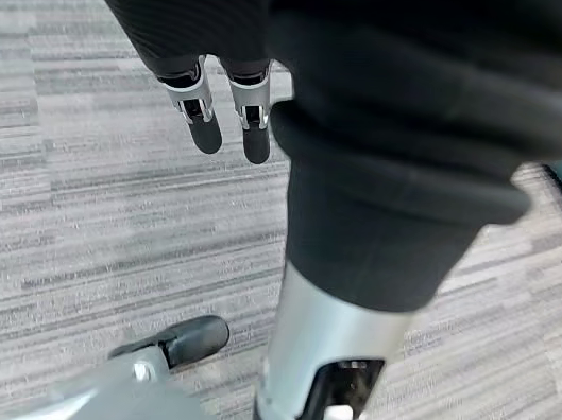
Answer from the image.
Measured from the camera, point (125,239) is 0.539 meters away.
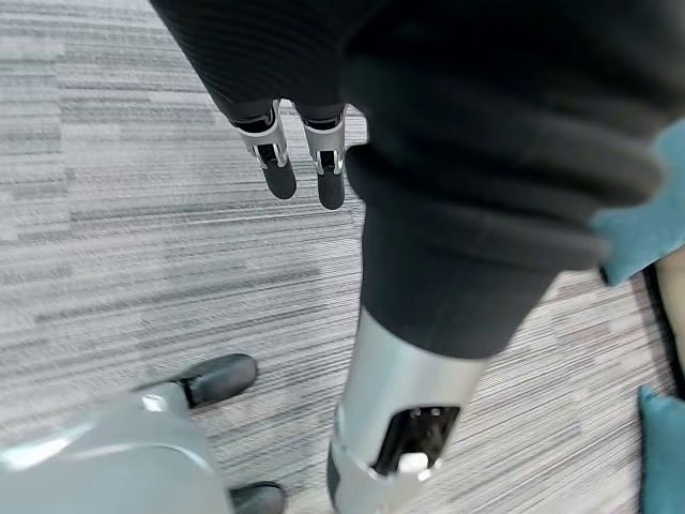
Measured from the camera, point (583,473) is 0.738 meters away.
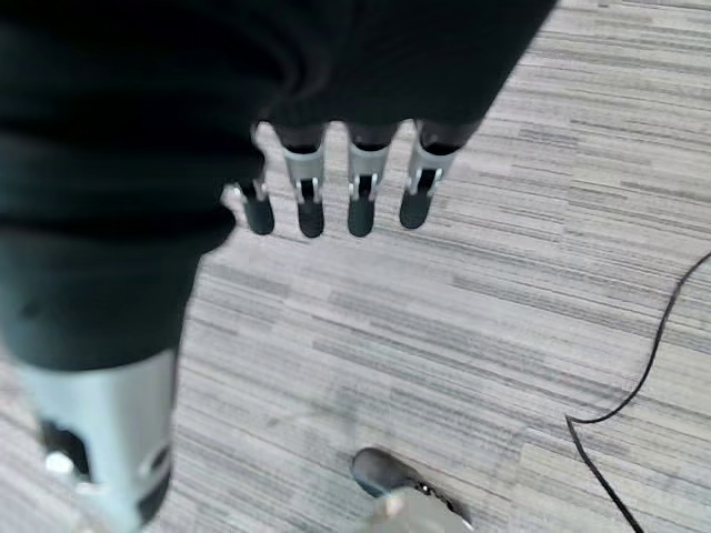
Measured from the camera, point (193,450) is 0.616 meters away.
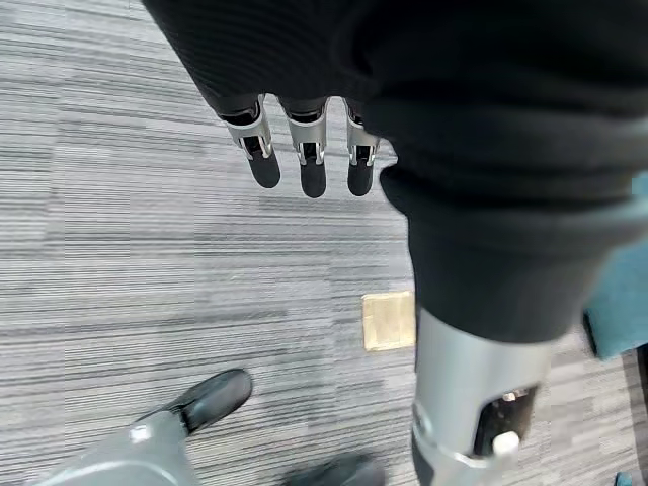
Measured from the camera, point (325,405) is 0.560 meters away.
